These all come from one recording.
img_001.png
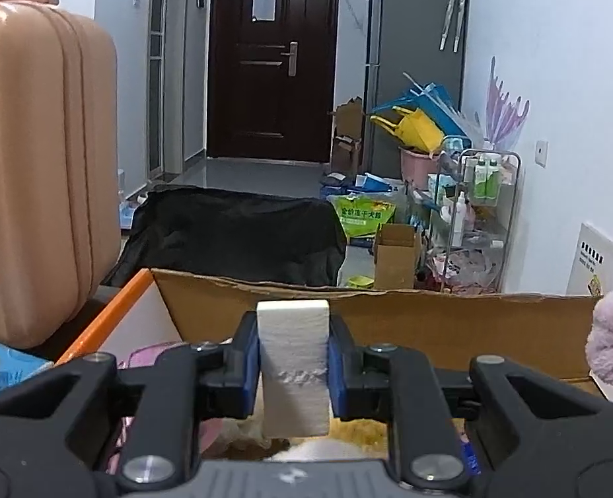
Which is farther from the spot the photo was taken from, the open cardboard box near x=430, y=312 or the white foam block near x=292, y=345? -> the open cardboard box
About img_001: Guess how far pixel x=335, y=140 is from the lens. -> approximately 408.5 cm
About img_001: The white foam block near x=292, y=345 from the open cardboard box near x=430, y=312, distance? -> approximately 18.5 cm
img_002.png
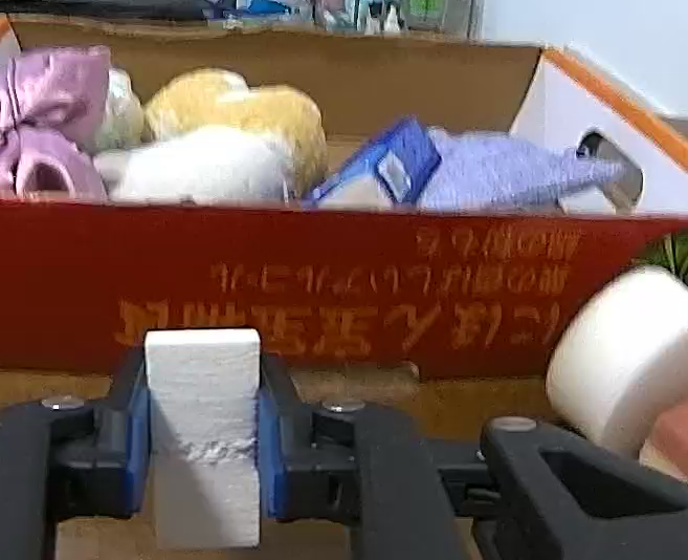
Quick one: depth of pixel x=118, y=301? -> approximately 24.1 cm
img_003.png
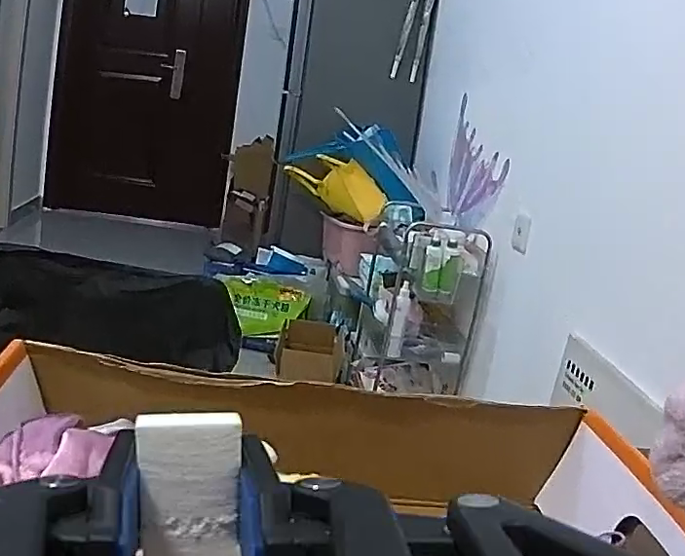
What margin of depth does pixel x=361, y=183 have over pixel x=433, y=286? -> approximately 67.7 cm
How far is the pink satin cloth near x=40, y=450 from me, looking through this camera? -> approximately 24.9 cm
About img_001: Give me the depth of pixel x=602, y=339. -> approximately 16.2 cm
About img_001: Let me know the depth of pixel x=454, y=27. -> approximately 251.9 cm
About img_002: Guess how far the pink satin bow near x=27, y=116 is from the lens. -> approximately 28.8 cm
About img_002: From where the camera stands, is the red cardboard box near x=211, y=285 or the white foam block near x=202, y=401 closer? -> the white foam block
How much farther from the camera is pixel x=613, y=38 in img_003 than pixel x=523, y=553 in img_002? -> 132.3 cm
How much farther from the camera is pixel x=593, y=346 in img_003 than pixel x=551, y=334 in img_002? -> 109.9 cm
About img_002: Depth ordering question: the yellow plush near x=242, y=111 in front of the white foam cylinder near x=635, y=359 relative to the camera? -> no
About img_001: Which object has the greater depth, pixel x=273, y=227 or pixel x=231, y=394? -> pixel x=273, y=227
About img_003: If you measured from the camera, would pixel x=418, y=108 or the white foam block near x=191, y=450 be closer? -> the white foam block near x=191, y=450
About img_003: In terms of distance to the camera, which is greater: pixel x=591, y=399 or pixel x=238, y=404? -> pixel x=591, y=399
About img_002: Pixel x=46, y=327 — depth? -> approximately 24.3 cm
